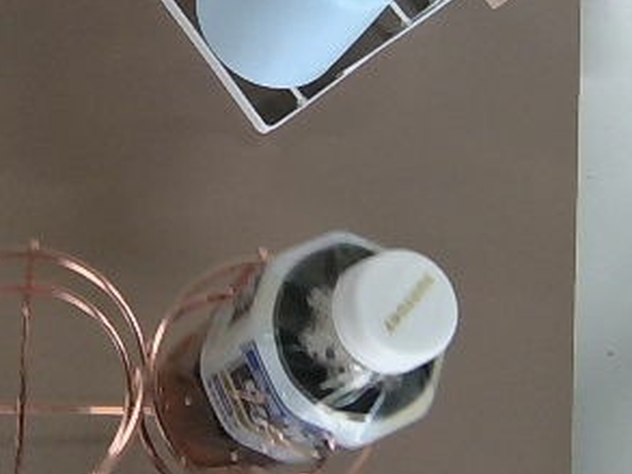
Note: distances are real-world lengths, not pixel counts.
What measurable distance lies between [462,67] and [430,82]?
0.073 feet

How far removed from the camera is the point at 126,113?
0.527 m

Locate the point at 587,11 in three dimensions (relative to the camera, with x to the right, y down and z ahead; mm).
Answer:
(193, -161, 726)

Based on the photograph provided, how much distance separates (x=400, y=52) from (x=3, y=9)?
0.222 meters

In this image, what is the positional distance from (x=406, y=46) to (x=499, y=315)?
0.161m

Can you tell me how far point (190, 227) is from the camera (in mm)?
534

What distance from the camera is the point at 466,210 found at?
58.0cm

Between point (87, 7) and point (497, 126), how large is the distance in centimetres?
24.3

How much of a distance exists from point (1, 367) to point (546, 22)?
0.366m

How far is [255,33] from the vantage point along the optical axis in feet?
1.414

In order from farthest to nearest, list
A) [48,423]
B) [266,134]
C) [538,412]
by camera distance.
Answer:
[538,412] → [266,134] → [48,423]

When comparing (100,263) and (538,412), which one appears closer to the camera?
(100,263)

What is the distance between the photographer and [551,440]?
0.585m

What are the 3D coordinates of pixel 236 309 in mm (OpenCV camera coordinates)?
(-29, 26, 368)

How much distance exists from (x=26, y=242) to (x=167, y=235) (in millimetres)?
73

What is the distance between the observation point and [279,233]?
21.57 inches

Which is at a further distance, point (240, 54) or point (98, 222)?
point (98, 222)

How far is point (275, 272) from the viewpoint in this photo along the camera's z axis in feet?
1.122

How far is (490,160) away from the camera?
0.586m

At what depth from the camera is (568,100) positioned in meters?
0.602

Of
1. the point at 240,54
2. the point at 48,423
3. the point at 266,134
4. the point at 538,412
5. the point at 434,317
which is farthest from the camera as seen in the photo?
the point at 538,412

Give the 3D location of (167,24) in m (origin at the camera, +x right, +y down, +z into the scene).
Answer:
(-0.081, -0.116, 0.536)

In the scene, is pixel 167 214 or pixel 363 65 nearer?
pixel 167 214
